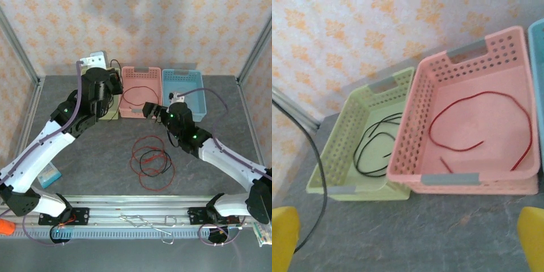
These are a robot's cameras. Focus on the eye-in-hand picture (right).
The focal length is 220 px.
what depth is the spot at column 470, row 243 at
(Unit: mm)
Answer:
306 mm
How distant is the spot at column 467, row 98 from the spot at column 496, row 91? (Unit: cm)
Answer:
5.8 cm
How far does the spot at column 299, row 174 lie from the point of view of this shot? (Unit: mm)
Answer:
666 mm
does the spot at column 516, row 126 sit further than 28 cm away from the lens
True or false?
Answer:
True
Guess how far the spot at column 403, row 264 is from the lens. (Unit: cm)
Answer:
34.0 cm
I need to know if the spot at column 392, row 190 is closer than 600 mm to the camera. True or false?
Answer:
True
